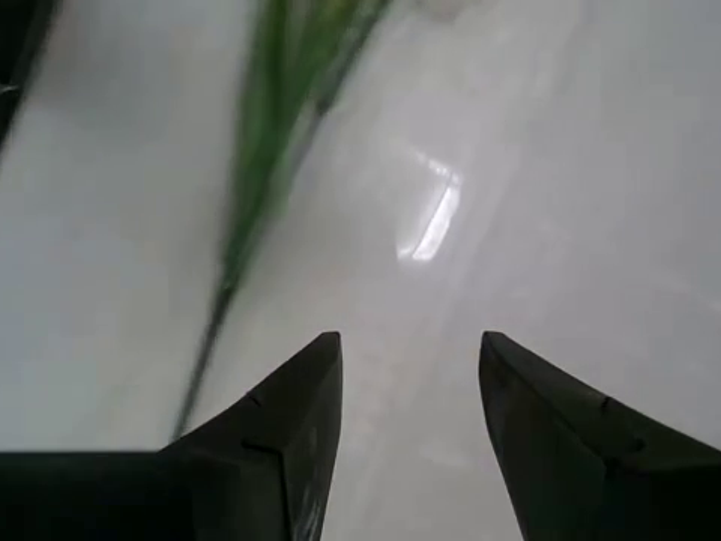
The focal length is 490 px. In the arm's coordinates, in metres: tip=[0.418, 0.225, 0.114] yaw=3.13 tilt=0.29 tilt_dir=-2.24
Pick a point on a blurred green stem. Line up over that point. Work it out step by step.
Blurred green stem: pixel (263, 151)
Spot straight below the gripper: (346, 283)
Error right in the image ≈ -0.035 m
Error up in the image ≈ 0.056 m
Image right, in the arm's axes = (cos(yaw), sin(yaw)) = (cos(3.13), sin(3.13)) = (-1.000, 0.012)
Image up, in the arm's axes = (-sin(yaw), cos(yaw)) = (-0.012, -1.000)
Move = error right * image right + error up * image up = -0.035 * (-1.000, 0.012) + 0.056 * (-0.012, -1.000) = (0.034, -0.056) m
Goal = tip + move = (0.418, 0.225) + (0.034, -0.056) = (0.452, 0.169) m
Distance to move = sqrt(0.034^2 + (-0.056)^2) = 0.066 m
Already lined up (within 0.02 m)? 0.066 >= 0.02, so no
